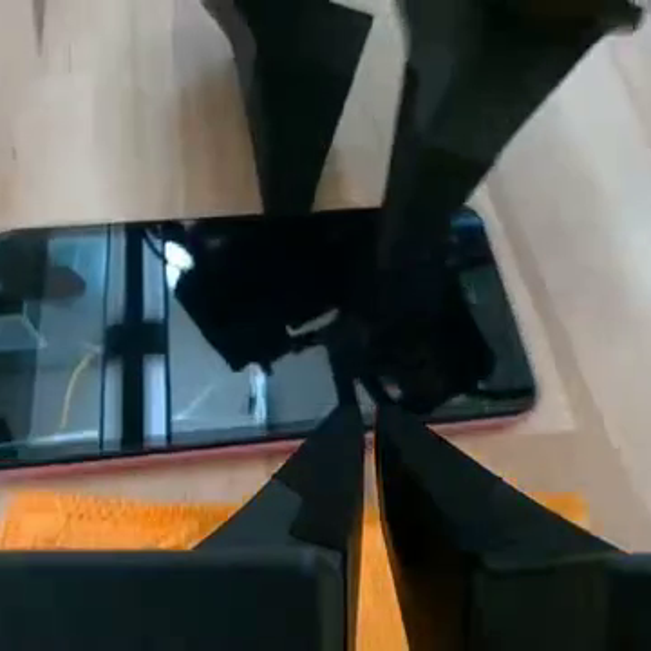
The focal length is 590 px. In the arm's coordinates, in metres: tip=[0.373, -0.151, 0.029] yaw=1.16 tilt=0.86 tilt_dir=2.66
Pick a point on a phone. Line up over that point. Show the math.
Phone: pixel (98, 362)
Going straight down, the gripper lands at: (343, 494)
Error right in the picture ~ -0.067 m
Error up in the picture ~ 0.033 m
Picture right, in the arm's axes = (cos(yaw), sin(yaw)) = (cos(1.16), sin(1.16)) = (0.399, 0.917)
Picture up, in the arm's axes = (-sin(yaw), cos(yaw)) = (-0.917, 0.399)
Move = error right * picture right + error up * picture up = -0.067 * (0.399, 0.917) + 0.033 * (-0.917, 0.399) = (-0.057, -0.048) m
New position = tip + move = (0.373, -0.151) + (-0.057, -0.048) = (0.316, -0.199) m
Distance to move = sqrt((-0.057)**2 + (-0.048)**2) = 0.075 m
Lined up before moving (within 0.02 m)? 0.075 >= 0.02, so no
